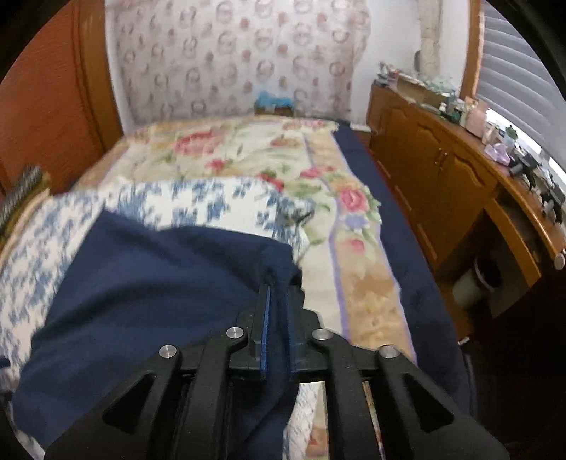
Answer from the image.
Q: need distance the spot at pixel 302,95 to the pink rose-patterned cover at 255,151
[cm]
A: ~112.4 cm
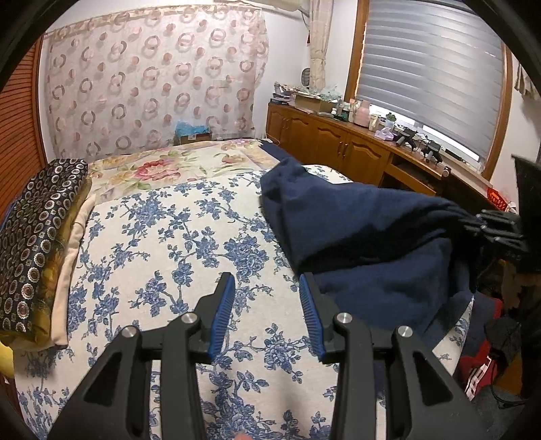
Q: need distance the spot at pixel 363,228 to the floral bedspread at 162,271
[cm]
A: ~22.3 cm
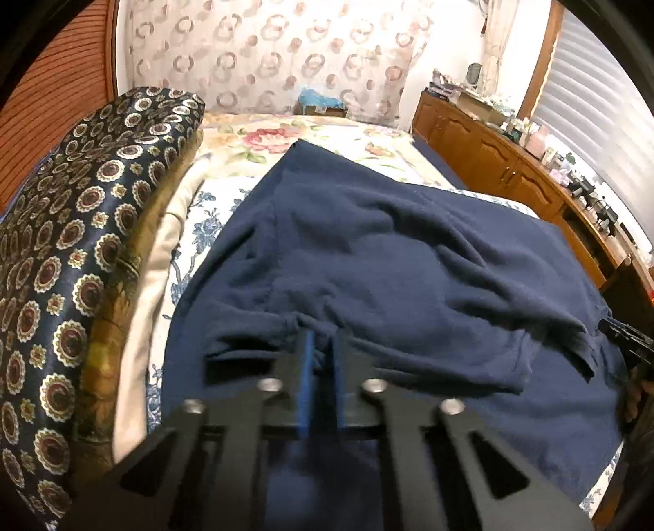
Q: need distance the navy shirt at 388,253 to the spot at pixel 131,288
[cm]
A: ~16.0 cm
